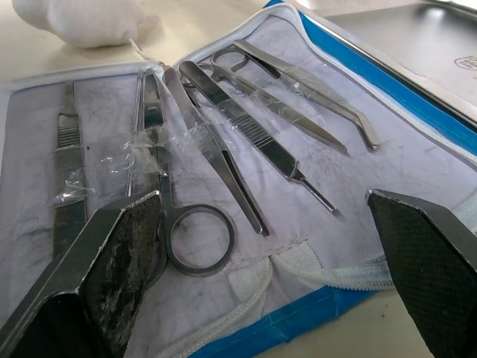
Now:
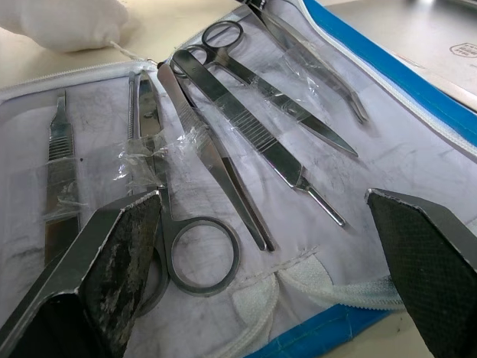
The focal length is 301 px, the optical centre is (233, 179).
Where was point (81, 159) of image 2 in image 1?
[88, 147]
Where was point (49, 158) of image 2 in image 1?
[57, 146]
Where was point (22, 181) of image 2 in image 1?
[35, 166]
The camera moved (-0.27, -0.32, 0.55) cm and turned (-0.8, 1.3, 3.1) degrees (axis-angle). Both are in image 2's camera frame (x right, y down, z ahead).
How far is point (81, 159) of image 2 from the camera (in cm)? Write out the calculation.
In image 1: (88, 147)
Lens distortion: small
Without the rotation = (88, 147) rotated by (0.8, -1.3, -3.1) degrees = (78, 151)
Shift in y = 151 - 159 = -8 px, too small to triangulate
Estimated depth ≈ 12.2 cm
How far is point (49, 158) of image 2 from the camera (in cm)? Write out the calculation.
In image 1: (57, 146)
Lens distortion: small
Without the rotation = (57, 146) rotated by (0.8, -1.3, -3.1) degrees = (46, 151)
Shift in y = 151 - 158 = -7 px, too small to triangulate
Estimated depth ≈ 12.2 cm
